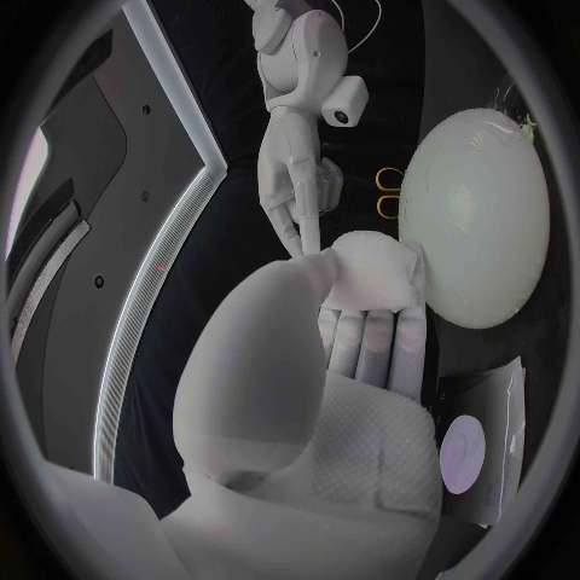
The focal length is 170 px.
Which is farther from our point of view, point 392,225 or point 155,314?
point 155,314

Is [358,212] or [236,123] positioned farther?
[236,123]

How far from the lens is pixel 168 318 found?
3.339 feet

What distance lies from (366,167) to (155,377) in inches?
70.64

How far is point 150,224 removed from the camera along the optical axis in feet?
3.177

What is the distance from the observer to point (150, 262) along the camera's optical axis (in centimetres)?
103.6

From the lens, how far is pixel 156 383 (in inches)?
33.35

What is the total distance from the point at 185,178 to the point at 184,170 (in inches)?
2.10

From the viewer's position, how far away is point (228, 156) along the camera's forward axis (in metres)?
1.377

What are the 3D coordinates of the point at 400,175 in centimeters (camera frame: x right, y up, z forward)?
(24.8, 21.1, 28.9)

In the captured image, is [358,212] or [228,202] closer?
[358,212]

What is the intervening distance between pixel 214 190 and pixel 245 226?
2.384 feet

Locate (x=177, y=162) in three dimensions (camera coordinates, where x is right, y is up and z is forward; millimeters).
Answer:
(-956, 859, 1006)

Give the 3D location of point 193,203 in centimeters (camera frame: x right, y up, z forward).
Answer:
(-89.4, 64.1, 126.2)

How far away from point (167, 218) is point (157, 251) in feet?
0.786

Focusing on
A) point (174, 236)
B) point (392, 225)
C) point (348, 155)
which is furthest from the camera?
point (174, 236)

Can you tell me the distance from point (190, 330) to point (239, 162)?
4.342 ft

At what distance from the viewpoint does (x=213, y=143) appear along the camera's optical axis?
48.05 inches

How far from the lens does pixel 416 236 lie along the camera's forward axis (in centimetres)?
10.4

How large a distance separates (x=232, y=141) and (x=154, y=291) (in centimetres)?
128.1

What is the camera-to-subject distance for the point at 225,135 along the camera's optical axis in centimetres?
118.8

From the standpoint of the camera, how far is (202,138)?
1114mm

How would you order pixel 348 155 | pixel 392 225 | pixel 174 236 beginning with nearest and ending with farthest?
pixel 392 225 < pixel 348 155 < pixel 174 236
